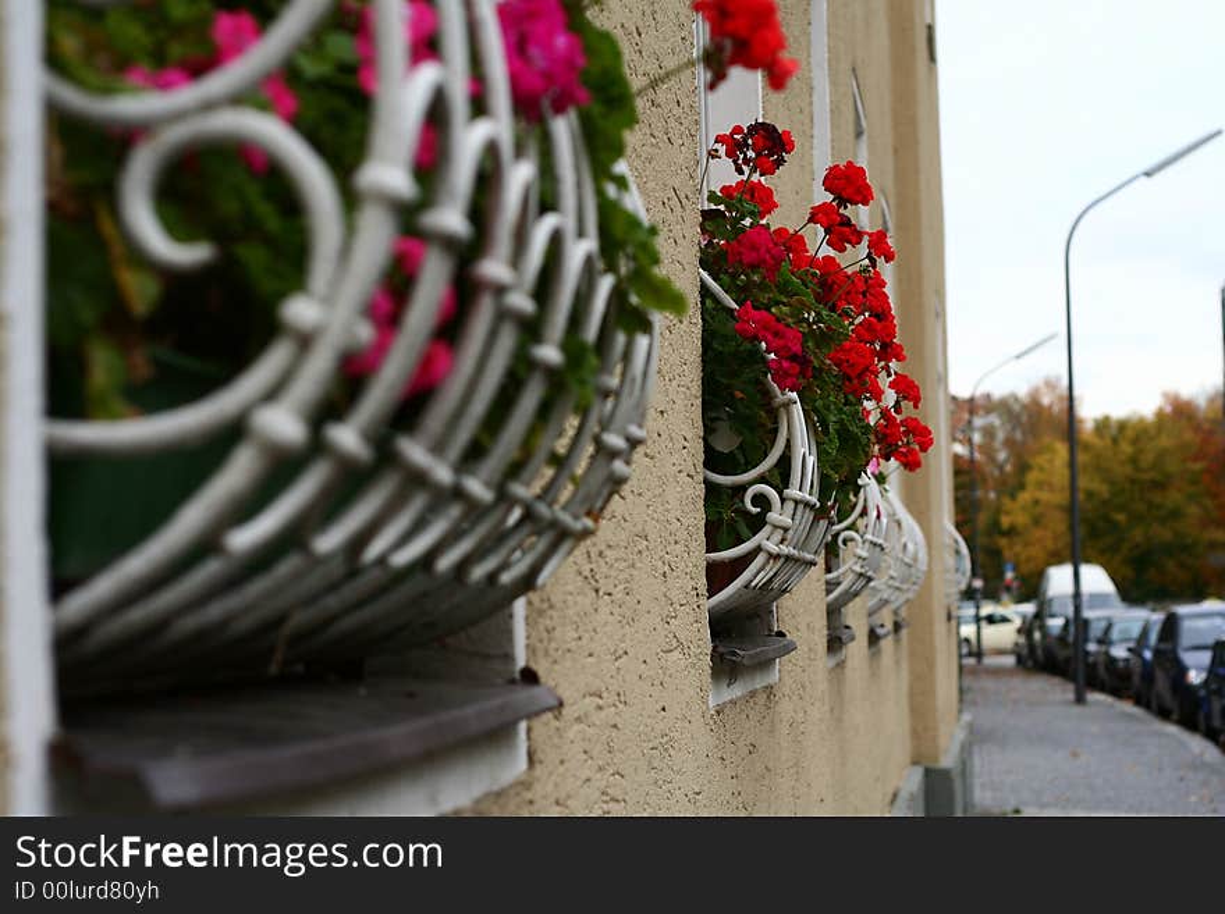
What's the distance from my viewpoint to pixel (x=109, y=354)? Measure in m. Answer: approx. 2.179 metres
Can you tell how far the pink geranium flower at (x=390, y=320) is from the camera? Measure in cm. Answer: approx. 223.7 centimetres
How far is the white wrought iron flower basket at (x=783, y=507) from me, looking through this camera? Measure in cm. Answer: approx. 384.2 centimetres
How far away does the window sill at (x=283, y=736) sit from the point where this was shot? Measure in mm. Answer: approx. 2313 millimetres
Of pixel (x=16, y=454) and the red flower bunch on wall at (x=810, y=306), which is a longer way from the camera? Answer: the red flower bunch on wall at (x=810, y=306)
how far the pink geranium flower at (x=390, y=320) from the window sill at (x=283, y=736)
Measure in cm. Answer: approx. 39.7 centimetres
